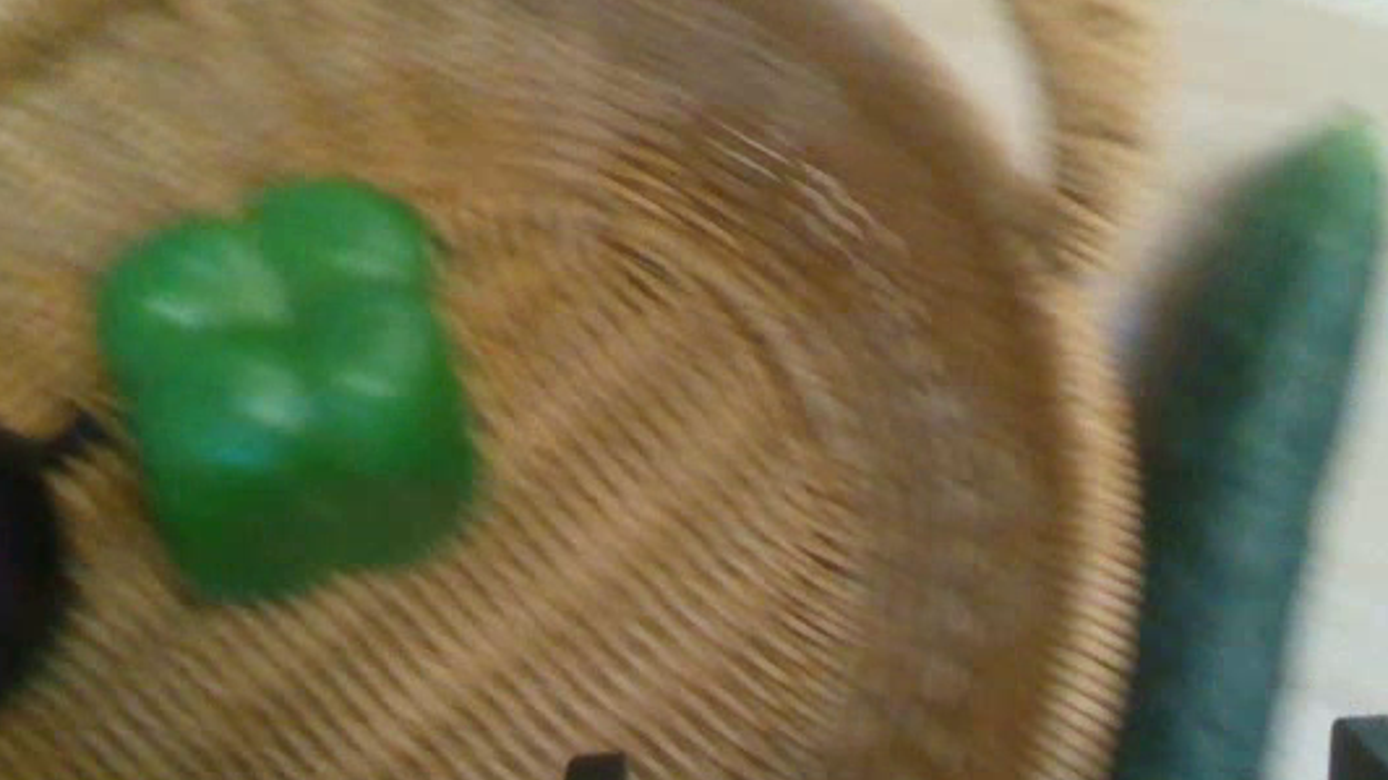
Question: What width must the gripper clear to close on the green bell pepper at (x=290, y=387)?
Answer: 5.8 cm.

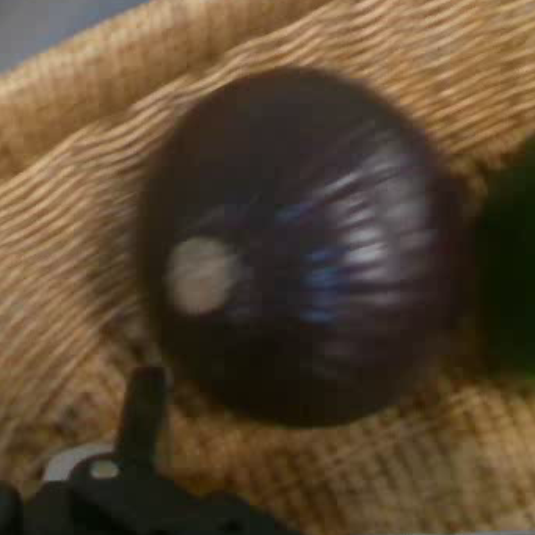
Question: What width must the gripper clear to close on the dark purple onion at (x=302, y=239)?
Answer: 7.1 cm.

